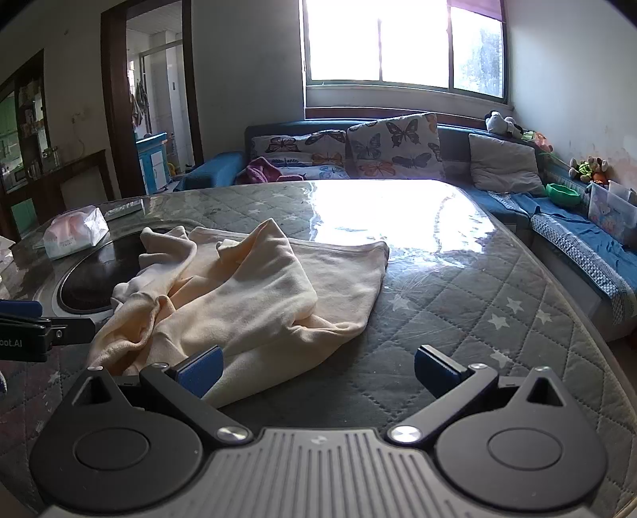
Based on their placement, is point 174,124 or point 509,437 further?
point 174,124

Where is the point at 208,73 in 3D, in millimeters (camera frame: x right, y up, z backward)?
(-791, 1455, -1667)

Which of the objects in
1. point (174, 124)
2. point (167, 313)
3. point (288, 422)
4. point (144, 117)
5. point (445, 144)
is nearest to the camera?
point (288, 422)

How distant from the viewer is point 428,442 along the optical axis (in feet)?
0.181

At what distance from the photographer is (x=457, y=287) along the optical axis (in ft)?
0.983

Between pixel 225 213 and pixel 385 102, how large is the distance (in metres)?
2.472

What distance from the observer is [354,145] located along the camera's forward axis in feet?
5.824

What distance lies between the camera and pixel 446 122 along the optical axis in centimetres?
216.5

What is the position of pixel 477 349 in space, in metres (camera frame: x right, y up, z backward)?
(0.139, -0.064, -0.225)

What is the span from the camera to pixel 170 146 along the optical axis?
359.8cm

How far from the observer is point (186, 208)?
1.845 feet

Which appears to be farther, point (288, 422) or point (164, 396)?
point (288, 422)

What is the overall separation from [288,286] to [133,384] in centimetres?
20.3

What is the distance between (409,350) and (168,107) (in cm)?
458.7

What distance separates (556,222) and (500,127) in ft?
3.371

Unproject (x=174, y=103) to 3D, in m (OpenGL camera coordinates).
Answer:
(-2.104, 2.526, -3.437)

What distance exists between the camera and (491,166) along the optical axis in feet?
5.764

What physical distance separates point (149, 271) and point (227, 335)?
0.189m

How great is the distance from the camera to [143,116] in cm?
297.8

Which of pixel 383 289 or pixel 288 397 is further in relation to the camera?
pixel 383 289

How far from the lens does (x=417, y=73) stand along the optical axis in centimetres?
225.9

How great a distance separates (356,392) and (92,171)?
9.170 feet

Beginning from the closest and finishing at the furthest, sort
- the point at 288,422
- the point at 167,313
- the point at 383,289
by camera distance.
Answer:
the point at 288,422 → the point at 167,313 → the point at 383,289
